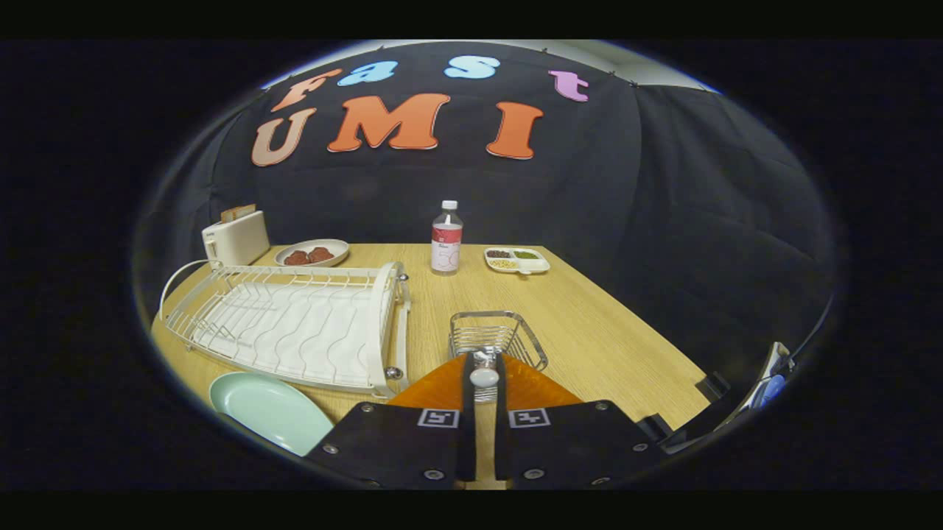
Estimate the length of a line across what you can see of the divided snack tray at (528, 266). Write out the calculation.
Physical size ≈ 16.6 cm
Edges: (484, 256), (548, 264)
Size in the image = √((548 - 484)² + (264 - 256)²) = 64 px
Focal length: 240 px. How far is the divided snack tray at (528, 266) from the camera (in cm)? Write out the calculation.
Distance from the camera = focal length × physical size / size in the image = 240 × 16.6 / 64 = 62.3 cm
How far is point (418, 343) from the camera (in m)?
0.32
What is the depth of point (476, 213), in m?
0.75
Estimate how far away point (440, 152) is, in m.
0.62
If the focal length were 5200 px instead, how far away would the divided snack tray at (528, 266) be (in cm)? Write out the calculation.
Distance from the camera = focal length × physical size / size in the image = 5200 × 16.6 / 64 = 1348.8 cm
